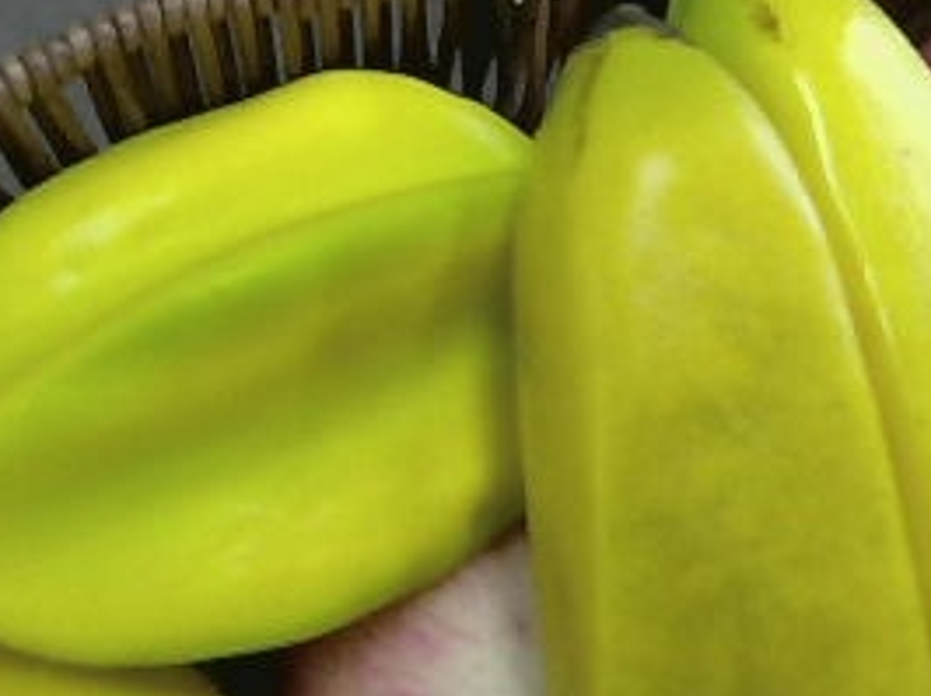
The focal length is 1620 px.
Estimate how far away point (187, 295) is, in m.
0.19
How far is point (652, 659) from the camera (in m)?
0.17
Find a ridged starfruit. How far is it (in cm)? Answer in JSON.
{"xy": [201, 368], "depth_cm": 19.1}
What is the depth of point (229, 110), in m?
0.23
